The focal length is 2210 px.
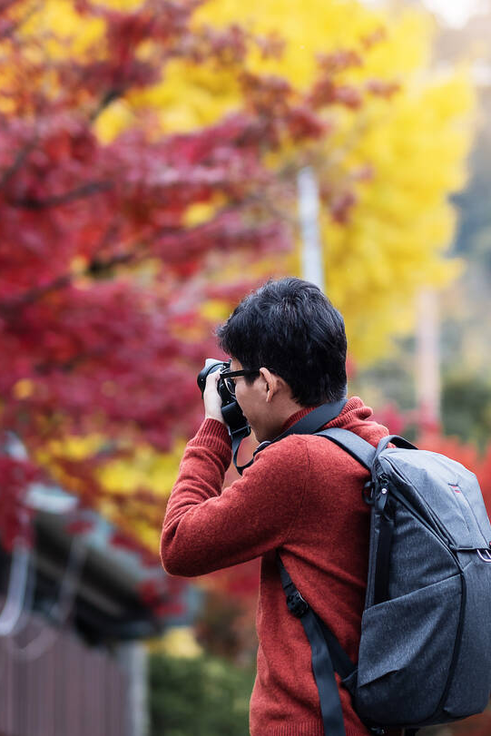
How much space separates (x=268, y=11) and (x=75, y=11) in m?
12.1

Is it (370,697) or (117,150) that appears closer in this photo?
(370,697)

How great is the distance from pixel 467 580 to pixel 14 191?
6378 millimetres

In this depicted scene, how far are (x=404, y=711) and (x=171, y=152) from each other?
29.1ft

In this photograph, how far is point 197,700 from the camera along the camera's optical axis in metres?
29.4

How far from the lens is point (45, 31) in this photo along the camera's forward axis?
11.9 m

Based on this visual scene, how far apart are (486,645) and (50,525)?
54.4ft

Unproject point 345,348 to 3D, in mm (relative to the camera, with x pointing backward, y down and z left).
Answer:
(-4193, -38, -189)

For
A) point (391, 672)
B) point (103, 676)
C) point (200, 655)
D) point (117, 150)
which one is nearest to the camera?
point (391, 672)

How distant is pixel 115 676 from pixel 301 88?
13.1 metres

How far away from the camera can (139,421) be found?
43.4ft

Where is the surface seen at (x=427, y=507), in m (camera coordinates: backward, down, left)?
(-3.82, 0.24, -0.32)

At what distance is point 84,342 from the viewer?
12.3 metres

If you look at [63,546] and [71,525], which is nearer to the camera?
[71,525]

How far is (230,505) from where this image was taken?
4.01 metres

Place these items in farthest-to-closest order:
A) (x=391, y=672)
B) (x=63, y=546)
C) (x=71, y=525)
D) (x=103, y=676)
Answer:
(x=103, y=676) → (x=63, y=546) → (x=71, y=525) → (x=391, y=672)

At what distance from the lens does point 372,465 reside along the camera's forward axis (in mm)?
4073

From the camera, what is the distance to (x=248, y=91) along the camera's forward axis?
43.2 feet

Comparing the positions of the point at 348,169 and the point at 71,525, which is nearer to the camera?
the point at 71,525

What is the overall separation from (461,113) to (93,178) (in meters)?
17.1

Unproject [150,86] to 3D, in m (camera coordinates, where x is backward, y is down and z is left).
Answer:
(-12.03, -1.53, 0.52)

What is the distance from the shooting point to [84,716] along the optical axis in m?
24.2

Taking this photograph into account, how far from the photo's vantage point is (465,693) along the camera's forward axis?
3.82 m
